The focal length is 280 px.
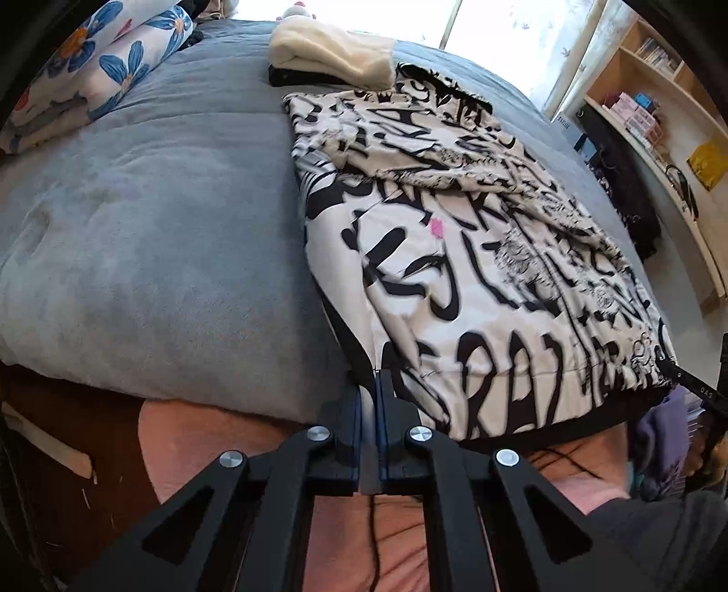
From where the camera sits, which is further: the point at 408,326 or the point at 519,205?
the point at 519,205

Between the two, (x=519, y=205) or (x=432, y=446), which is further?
(x=519, y=205)

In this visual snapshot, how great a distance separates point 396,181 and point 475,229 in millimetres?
111

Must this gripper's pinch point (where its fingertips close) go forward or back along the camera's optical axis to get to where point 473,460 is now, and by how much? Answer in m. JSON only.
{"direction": "back", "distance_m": 0.063}

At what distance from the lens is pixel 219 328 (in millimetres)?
185

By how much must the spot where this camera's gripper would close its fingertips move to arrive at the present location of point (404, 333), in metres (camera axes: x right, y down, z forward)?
(0.030, -0.017, 0.067)

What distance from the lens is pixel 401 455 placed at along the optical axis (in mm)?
72

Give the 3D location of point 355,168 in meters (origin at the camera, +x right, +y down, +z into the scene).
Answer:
(-0.008, -0.165, 0.303)

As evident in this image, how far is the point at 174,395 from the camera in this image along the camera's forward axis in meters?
0.159

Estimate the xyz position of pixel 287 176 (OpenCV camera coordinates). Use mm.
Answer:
(-84, -147, 282)

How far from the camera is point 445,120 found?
440 mm

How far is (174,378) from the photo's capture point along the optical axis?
0.530 ft

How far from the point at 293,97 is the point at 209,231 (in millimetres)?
312

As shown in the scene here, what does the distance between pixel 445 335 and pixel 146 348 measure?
23.2 cm

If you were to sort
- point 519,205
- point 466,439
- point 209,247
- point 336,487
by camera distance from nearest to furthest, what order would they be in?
point 336,487, point 466,439, point 209,247, point 519,205

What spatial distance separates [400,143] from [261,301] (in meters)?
0.284

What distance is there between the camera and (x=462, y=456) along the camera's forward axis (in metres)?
0.065

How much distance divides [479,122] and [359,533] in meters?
0.735

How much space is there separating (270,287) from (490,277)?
8.32 inches

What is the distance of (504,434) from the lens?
0.189 m

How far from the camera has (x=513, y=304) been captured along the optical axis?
25.1cm

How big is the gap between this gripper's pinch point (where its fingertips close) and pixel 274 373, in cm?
8.1

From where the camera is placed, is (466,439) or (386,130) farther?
(386,130)

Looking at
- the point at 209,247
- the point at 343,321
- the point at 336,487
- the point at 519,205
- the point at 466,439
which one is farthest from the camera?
the point at 519,205

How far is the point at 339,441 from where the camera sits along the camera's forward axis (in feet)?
0.246

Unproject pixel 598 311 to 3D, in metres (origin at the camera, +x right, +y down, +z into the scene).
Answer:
(0.338, 0.006, 0.295)

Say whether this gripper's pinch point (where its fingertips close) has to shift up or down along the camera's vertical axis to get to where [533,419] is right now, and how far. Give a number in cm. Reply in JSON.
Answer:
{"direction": "down", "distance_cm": 6.4}
